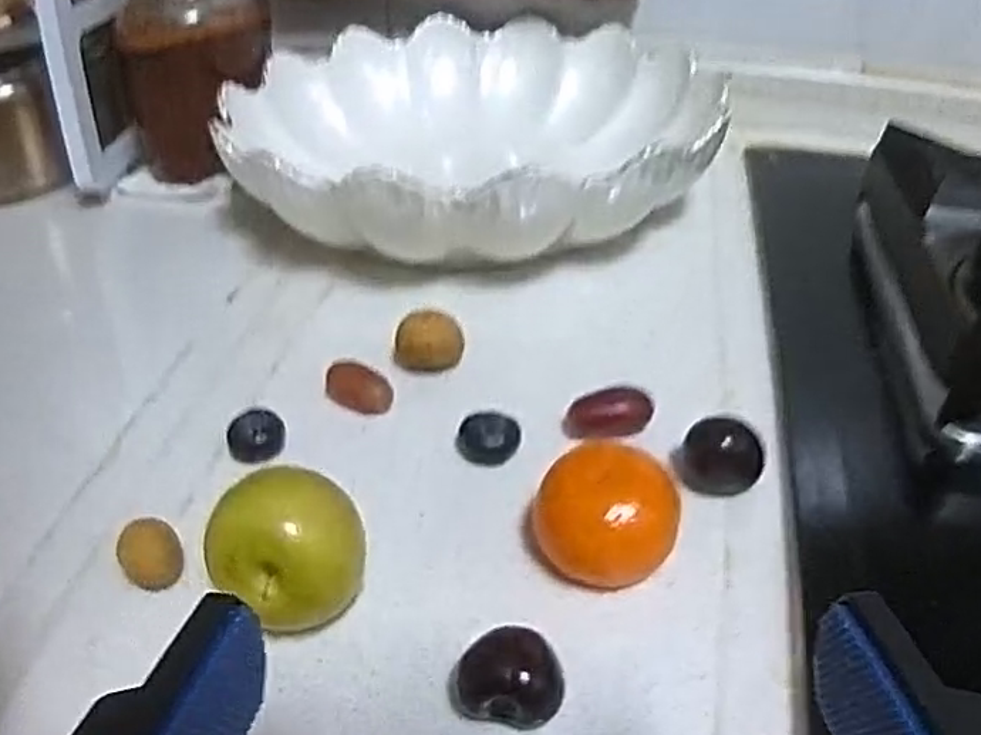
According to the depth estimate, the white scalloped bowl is 54 cm from the camera.
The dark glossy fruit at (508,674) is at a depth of 22 cm.
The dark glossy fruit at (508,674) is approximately 3 cm in width.
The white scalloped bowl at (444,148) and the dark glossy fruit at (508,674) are 39 cm apart.
